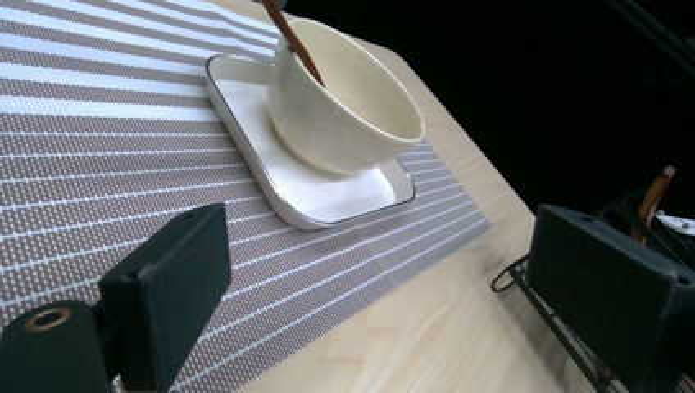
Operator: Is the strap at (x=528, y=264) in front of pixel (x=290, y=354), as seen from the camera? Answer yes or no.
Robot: strap not visible
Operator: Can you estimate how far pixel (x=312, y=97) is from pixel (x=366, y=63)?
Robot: ~11 cm
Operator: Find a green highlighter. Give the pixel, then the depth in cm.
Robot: not found
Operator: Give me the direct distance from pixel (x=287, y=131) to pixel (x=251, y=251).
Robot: ~9 cm
